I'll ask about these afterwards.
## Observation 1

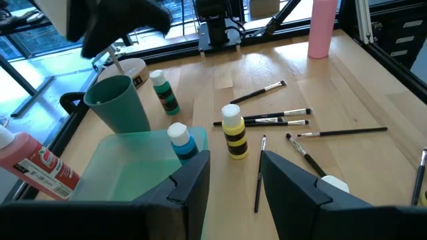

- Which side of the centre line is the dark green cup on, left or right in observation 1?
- left
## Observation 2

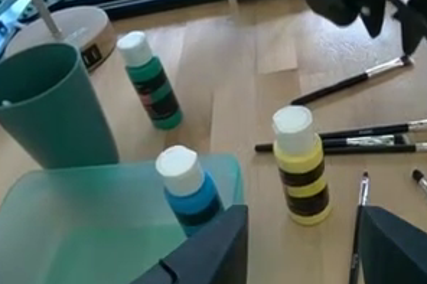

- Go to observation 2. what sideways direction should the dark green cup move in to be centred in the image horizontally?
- right
